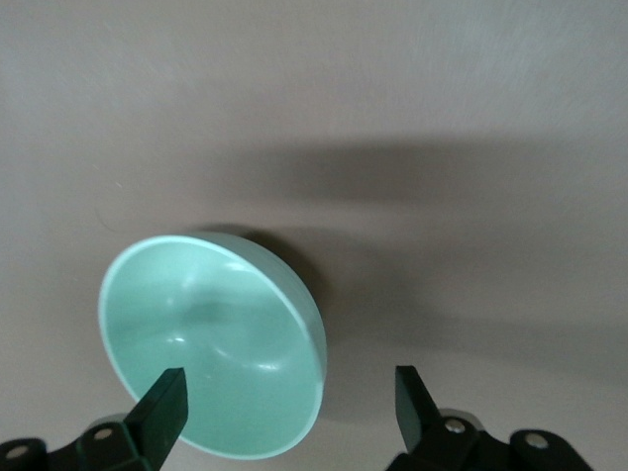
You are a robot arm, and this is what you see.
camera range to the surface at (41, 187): 11.1 inches
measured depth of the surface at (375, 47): 7.1 inches
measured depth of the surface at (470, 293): 7.8 inches
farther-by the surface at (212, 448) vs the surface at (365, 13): 1.5 inches
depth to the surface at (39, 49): 9.7 inches
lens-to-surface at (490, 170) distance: 7.0 inches
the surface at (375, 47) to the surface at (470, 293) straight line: 5.2 inches
